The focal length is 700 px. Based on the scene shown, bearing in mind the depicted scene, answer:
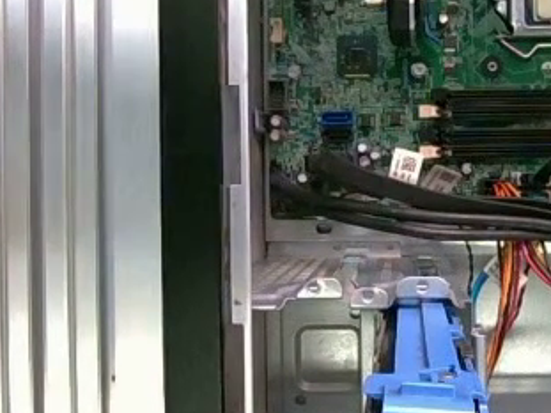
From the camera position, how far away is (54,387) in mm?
424

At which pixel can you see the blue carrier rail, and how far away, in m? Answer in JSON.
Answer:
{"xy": [426, 392], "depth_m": 0.132}

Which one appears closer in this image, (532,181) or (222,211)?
(222,211)

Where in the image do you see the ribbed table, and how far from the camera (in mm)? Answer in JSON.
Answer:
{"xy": [20, 100], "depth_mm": 420}

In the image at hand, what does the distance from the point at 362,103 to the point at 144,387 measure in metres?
0.202

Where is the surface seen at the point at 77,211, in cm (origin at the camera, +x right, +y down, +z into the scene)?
(-11.1, 0.3, 41.8)

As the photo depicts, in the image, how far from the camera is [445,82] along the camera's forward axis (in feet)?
1.176

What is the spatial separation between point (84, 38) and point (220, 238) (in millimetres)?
238

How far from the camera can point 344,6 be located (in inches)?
14.40

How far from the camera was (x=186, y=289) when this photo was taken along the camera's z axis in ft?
0.734

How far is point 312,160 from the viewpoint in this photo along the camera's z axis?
0.337 meters

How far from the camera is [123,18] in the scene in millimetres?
409

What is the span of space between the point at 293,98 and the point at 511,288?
15.0cm

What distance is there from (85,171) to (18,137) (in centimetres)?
4.4

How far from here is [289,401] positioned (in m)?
0.391

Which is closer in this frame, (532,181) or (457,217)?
(457,217)

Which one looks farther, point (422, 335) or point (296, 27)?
point (296, 27)

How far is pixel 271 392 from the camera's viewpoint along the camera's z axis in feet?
1.284

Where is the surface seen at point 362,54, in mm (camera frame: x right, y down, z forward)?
(46, -80, 364)
